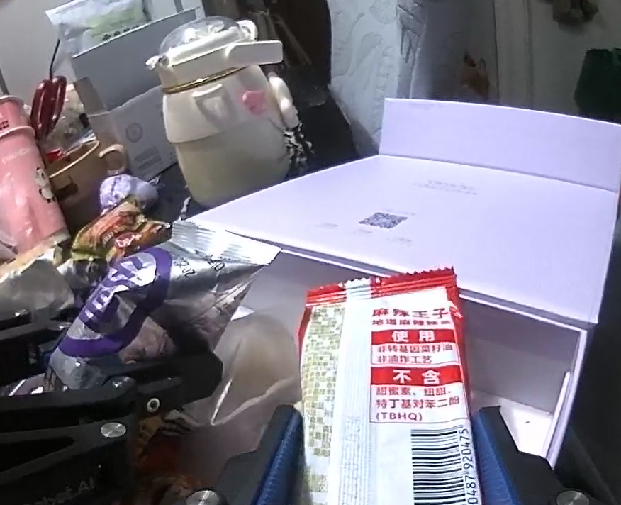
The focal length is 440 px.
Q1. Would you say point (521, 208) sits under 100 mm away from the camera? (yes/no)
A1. No.

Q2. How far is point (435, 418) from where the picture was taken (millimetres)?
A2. 108 mm.

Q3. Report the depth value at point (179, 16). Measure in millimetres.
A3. 545 mm.

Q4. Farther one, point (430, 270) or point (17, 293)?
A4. Point (17, 293).

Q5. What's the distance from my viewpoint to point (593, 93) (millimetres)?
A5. 1504 mm.

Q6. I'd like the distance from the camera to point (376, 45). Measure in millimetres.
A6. 544 mm.

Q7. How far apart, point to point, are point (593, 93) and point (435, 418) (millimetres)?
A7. 1960 mm.

